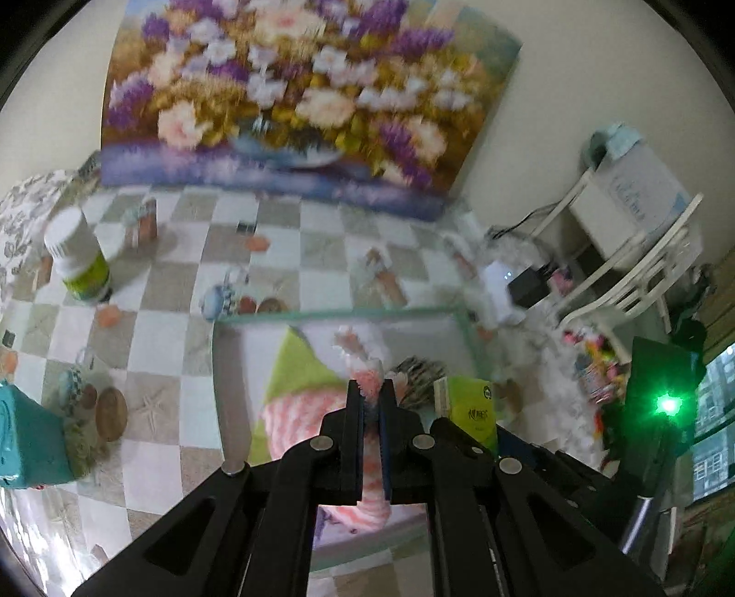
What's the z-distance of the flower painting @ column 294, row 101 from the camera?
It's roughly 29 cm from the lens.
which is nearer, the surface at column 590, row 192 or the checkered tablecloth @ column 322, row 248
The checkered tablecloth @ column 322, row 248 is closest.
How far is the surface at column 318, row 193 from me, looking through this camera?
40 cm.
